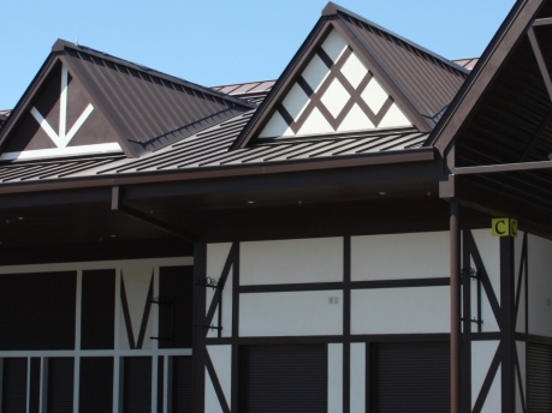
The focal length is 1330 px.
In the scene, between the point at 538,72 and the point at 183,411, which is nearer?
the point at 538,72

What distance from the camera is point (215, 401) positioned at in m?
20.9

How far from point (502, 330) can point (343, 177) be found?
3.15m

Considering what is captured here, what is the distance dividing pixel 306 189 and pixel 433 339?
2879 millimetres

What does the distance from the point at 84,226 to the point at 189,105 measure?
3.63 meters

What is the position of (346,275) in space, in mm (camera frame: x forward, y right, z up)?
(19983, 1070, -1041)

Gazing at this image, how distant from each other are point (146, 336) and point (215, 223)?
3516 mm

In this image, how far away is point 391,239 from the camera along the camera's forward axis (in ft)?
64.7

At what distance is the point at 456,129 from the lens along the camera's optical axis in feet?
56.9

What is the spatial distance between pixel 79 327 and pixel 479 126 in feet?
30.9

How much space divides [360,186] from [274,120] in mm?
2794

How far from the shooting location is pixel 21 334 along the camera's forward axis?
2493 cm

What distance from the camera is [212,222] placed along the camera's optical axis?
21.1 meters

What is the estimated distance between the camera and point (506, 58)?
1695 cm

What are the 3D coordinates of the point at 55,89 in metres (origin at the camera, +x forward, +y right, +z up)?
(23.49, -3.87, 2.06)

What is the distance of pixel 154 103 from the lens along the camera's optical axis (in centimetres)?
2406

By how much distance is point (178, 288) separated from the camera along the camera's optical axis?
76.7 ft

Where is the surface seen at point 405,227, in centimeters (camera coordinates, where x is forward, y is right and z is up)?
(1956, 192, -31)

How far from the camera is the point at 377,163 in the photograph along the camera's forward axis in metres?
17.9

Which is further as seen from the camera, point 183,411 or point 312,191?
point 183,411
